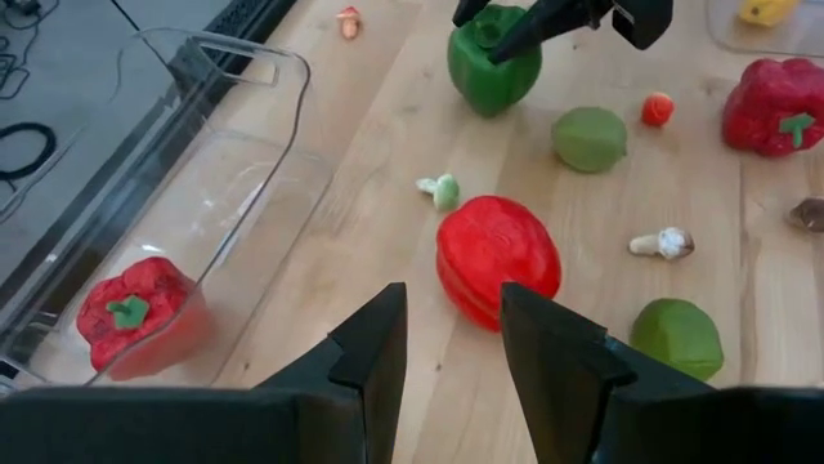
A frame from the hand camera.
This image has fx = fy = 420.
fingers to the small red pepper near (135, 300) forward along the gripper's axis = 12.7 cm
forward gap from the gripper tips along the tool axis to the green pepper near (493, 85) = 26.1 cm
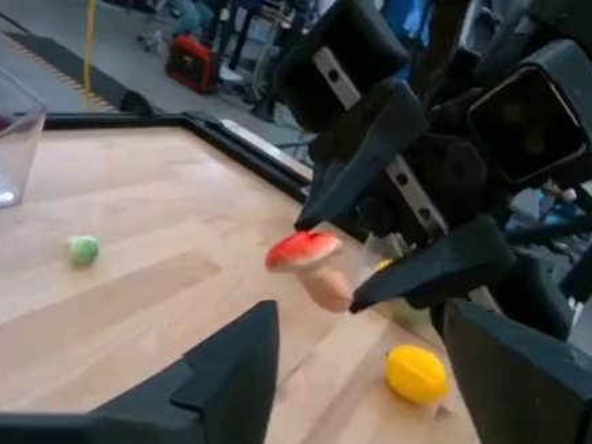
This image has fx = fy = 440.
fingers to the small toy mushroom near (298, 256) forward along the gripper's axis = 4.1 cm
